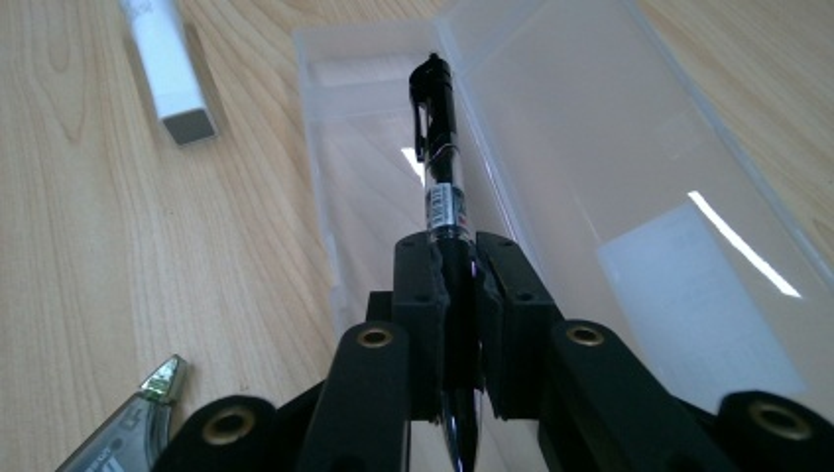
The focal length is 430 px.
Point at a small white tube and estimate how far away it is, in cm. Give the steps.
Location: (158, 30)
Edge pixels: (146, 75), (189, 61)
Size in pixels = √((189 − 146)² + (75 − 61)²) = 45 px
Real size ≈ 1.9 cm
Distance = focal length × real size / size in pixels = 430 × 1.9 / 45 = 18.2 cm
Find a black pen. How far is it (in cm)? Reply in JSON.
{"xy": [441, 144], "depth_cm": 11.5}
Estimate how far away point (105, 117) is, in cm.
19.8
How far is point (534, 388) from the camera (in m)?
0.076
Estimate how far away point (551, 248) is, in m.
0.184
